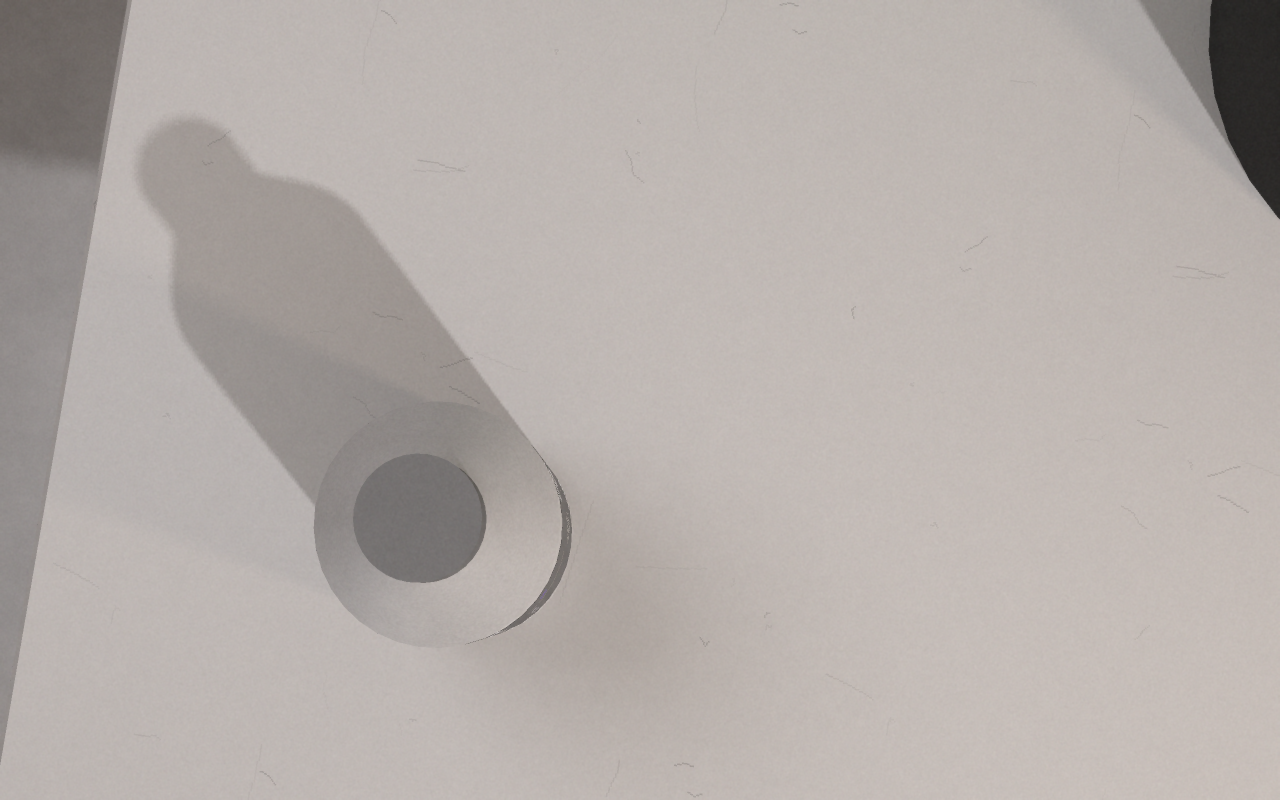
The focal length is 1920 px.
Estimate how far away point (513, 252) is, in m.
0.592
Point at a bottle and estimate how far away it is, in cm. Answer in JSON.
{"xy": [441, 526], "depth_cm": 44.6}
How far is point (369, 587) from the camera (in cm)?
47.2
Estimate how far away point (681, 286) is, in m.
0.591
